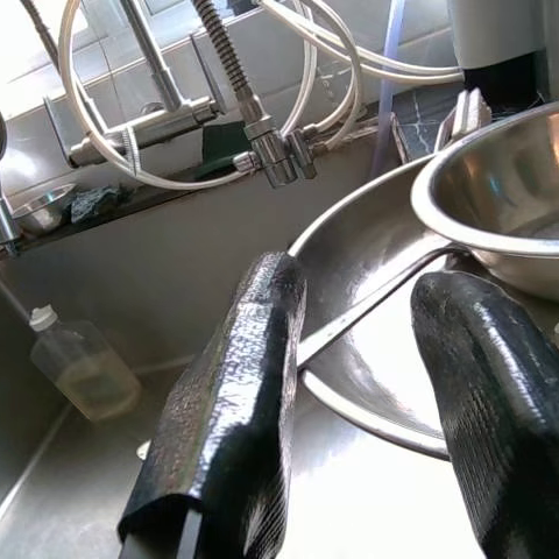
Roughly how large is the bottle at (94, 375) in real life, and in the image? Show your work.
Real size ≈ 17.2 cm
Endpoints: (33, 312), (128, 410)
Size in the image = √((128 − 33)² + (410 − 312)²) = 136 px
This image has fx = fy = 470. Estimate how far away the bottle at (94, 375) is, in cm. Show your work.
Distance from the camera = focal length × real size ÷ size in the image = 470 × 17.2 ÷ 136 = 59.4 cm
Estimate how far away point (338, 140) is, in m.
0.373
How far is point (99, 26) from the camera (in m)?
0.518
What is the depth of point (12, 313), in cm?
61.0
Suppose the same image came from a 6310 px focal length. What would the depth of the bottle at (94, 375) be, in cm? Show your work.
Distance from the camera = focal length × real size ÷ size in the image = 6310 × 17.2 ÷ 136 = 798.0 cm
